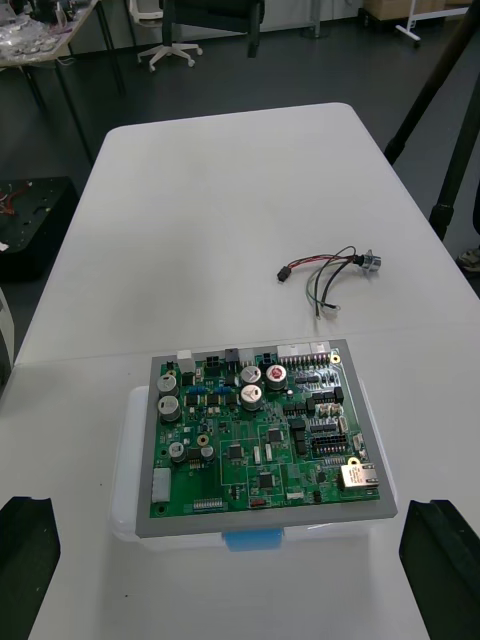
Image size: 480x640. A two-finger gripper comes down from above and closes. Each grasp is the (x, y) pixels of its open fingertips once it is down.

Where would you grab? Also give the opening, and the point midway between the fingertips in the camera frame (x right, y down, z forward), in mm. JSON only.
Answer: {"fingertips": [[359, 252], [361, 276]], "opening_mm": 64, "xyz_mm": [213, -96, 663]}

